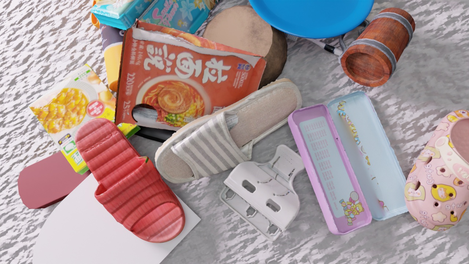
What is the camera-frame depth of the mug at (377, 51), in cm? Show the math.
Opposite edges: (410, 14), (352, 80)
Actual span parallel to the image plane: about 14.5 cm
Span in the image = sqrt((410 - 352)^2 + (80 - 14)^2) = 88 px
Focal length: about 340 px
Distance from the camera = focal length * actual span / span in the image = 340 * 14.5 / 88 = 56.0 cm
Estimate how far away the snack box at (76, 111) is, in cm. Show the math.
Opposite edges: (35, 100), (88, 170)
Actual span parallel to the image plane: about 16.1 cm
Span in the image = sqrt((88 - 35)^2 + (170 - 100)^2) = 88 px
Distance from the camera = focal length * actual span / span in the image = 340 * 16.1 / 88 = 62.2 cm
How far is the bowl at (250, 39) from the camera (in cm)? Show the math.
Opposite edges: (217, 14), (281, 73)
Actual span parallel to the image plane: about 15.6 cm
Span in the image = sqrt((281 - 217)^2 + (73 - 14)^2) = 87 px
Distance from the camera = focal length * actual span / span in the image = 340 * 15.6 / 87 = 61.0 cm
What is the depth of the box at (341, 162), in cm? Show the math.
Opposite edges: (334, 99), (381, 220)
Actual span parallel to the image plane: about 21.3 cm
Span in the image = sqrt((381 - 334)^2 + (220 - 99)^2) = 130 px
Distance from the camera = focal length * actual span / span in the image = 340 * 21.3 / 130 = 55.7 cm
